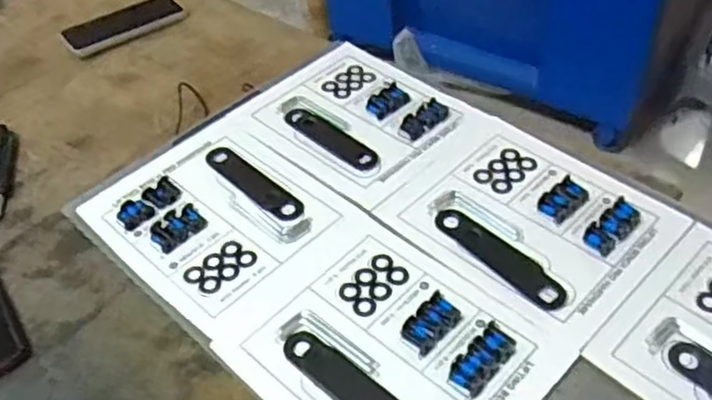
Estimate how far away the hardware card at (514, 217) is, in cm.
62.8
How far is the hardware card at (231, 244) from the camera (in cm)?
65.6
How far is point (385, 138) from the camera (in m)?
0.743
